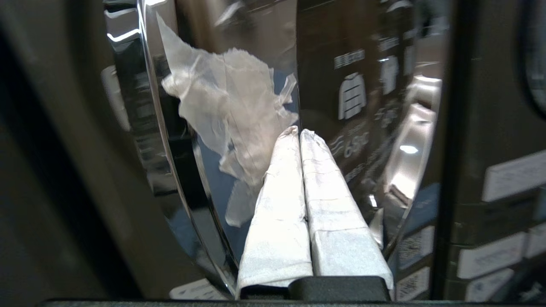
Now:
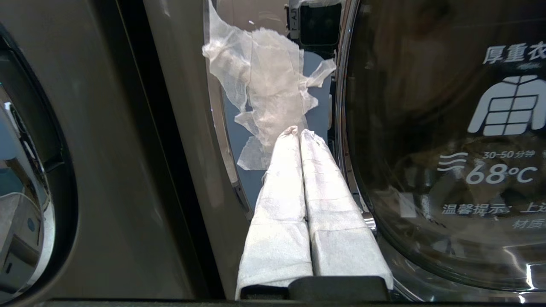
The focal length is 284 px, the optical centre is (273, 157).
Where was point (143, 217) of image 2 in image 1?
[49, 225]
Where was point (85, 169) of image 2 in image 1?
out of view
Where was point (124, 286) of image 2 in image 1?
[38, 291]
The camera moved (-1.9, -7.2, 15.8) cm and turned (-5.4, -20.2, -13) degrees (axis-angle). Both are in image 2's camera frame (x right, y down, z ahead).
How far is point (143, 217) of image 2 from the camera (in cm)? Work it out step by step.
In image 1: (49, 225)
Lens distortion: small
Corrected for the turn = (49, 225) rotated by (5.4, 20.2, 13) degrees = (177, 156)
Shift in y = 156 - 217 = -61 px
Pixels from centre = 156 - 157 = -1 px
Depth = (focal length * move down - pixels from centre * move ahead) / shift = (284 * (-7.2) - (-1) * 15.8) / (-61) = (-2044.8 - (-15.8)) / (-61) = -2029 / (-61) = 33.3 cm
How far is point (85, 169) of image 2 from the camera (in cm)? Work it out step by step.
In image 1: out of view, so can't triangulate
Depth by eye ~ 28.1 cm
